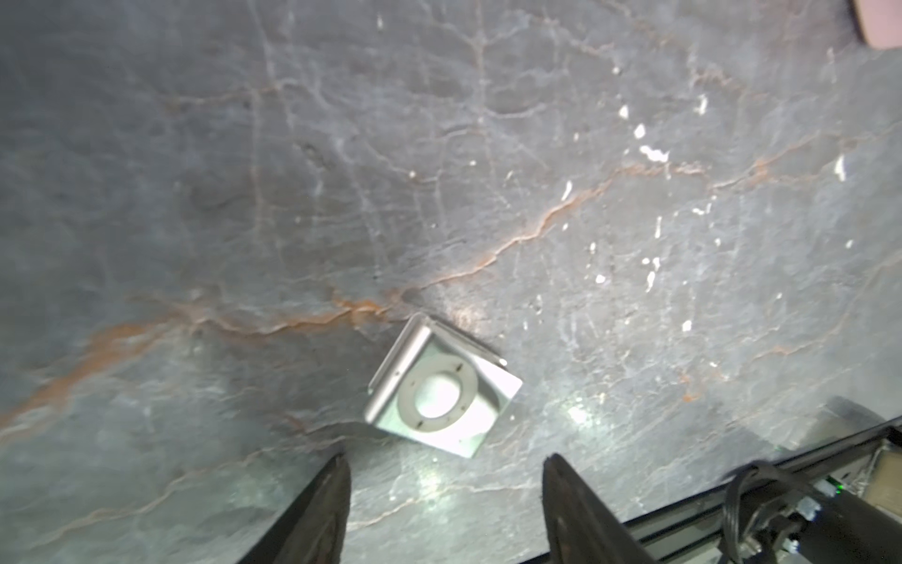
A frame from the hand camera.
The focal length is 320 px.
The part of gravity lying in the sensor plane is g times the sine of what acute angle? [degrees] 29 degrees
